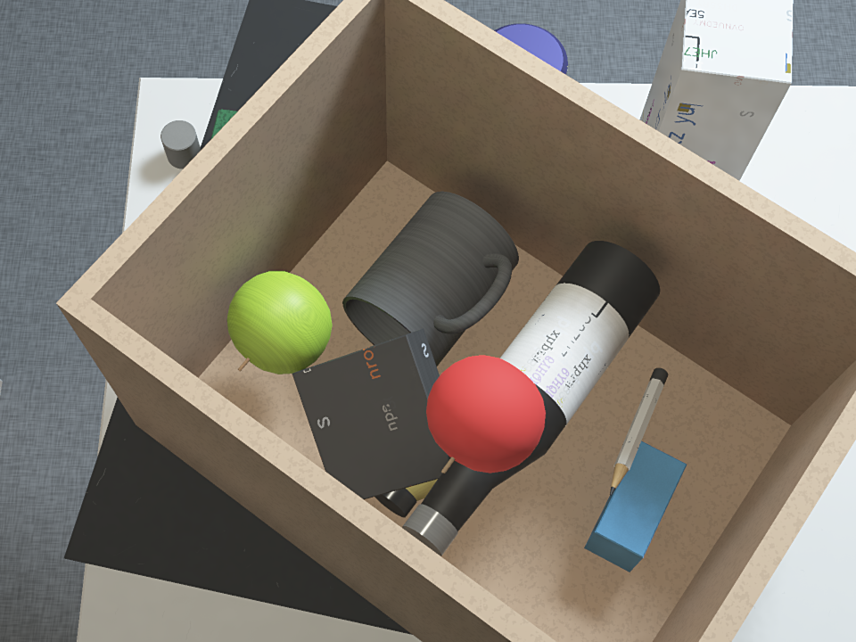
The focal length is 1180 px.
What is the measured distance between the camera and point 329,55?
0.74 m

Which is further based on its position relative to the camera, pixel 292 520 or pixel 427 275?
pixel 427 275

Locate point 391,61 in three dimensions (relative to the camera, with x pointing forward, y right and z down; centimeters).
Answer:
(82.4, -2.5, -18.0)

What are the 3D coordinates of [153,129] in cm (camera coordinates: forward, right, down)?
(96.4, -22.3, -15.6)

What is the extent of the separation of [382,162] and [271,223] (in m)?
0.15

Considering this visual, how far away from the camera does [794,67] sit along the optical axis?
6.341 ft

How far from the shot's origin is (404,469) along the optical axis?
769 mm

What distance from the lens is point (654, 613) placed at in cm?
81.8

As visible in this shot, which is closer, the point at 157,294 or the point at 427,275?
the point at 157,294

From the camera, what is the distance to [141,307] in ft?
2.38

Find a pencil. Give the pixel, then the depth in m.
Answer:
(638, 426), 0.813 m

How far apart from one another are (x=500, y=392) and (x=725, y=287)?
0.702ft

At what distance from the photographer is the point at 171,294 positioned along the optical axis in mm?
752

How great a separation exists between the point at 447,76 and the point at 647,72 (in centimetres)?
120.5

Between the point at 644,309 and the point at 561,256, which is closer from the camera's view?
the point at 644,309

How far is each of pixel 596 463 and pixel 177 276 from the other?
1.079ft

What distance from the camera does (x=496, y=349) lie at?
0.89 meters

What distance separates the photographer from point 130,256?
2.215 feet
